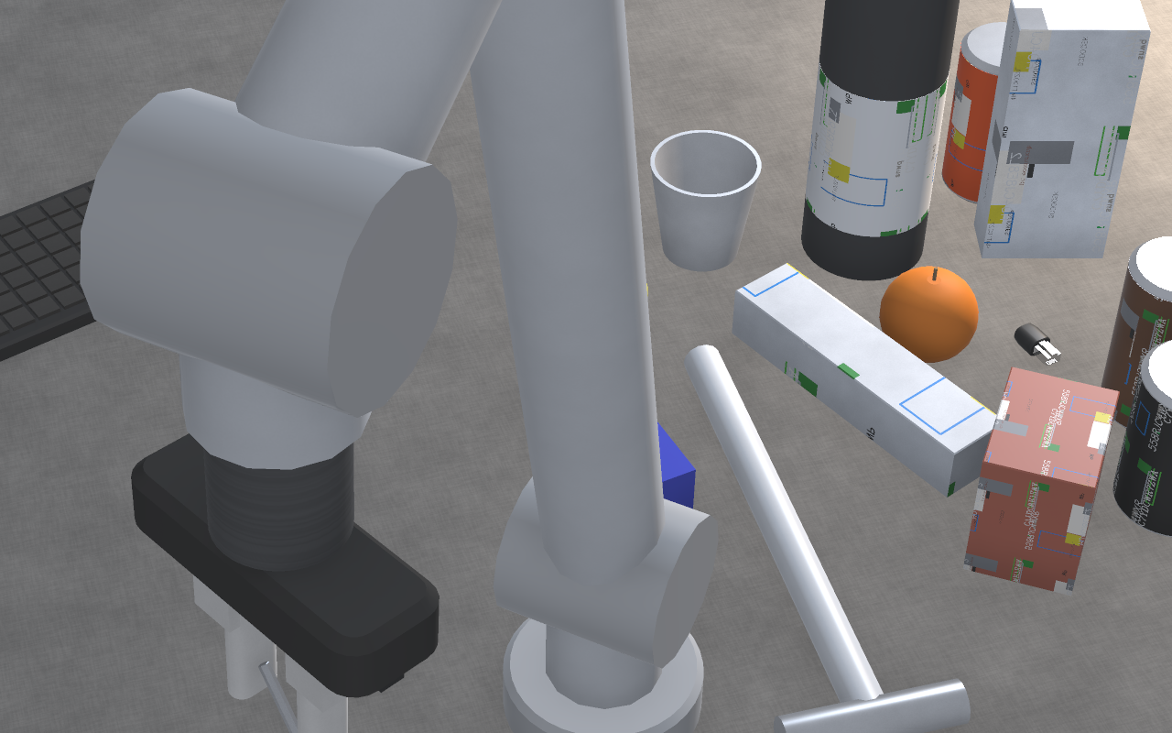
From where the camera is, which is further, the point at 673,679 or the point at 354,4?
the point at 673,679

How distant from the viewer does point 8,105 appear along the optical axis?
180.3 centimetres

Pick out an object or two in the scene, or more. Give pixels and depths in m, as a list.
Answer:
- hammer (813, 585): 1.413 m
- cup (712, 214): 1.626 m

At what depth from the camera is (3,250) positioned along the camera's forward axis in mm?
1647

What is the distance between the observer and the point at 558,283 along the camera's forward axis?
3.456ft

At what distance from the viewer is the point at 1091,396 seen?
1442mm

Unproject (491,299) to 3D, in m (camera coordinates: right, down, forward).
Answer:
(-0.066, -0.047, 1.644)

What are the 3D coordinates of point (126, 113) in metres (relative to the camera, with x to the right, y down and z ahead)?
(-0.351, -0.193, 1.799)

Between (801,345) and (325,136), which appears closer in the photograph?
(325,136)

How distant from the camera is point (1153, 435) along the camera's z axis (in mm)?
1439

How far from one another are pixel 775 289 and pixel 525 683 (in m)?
0.383

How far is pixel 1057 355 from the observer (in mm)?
1595

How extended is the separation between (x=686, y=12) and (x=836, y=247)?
13.58 inches

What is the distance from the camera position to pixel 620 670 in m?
1.307

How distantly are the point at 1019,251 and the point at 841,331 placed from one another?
0.192 m

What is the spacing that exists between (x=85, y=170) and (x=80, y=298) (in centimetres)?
16.8

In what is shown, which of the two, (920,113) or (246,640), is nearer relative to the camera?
(246,640)

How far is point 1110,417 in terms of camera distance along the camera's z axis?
1428 mm
